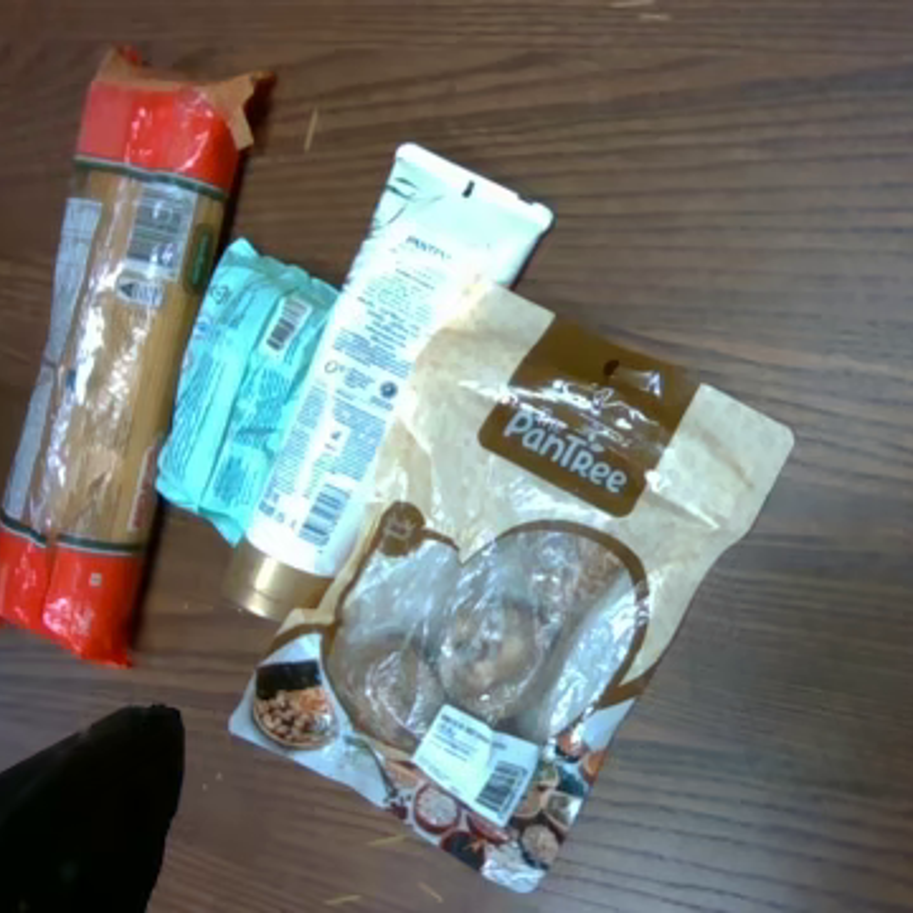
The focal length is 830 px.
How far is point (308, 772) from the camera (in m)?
0.394
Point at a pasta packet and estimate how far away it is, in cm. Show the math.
Pixel: (574, 470)
Endpoints: (379, 804), (633, 354)
Span in the image = √((633 − 379)² + (804 − 354)²) = 517 px
Real span ≈ 22.0 cm
Distance from the camera = focal length × real span / span in the image = 830 × 22.0 / 517 = 35.3 cm
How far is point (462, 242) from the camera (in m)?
0.359
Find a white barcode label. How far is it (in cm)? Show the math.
Pixel: (480, 762)
Endpoints: (425, 738), (522, 787)
Span in the image = √((522 − 425)² + (787 − 738)²) = 109 px
Real span ≈ 4.6 cm
Distance from the camera = focal length × real span / span in the image = 830 × 4.6 / 109 = 35.0 cm
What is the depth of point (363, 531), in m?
0.352
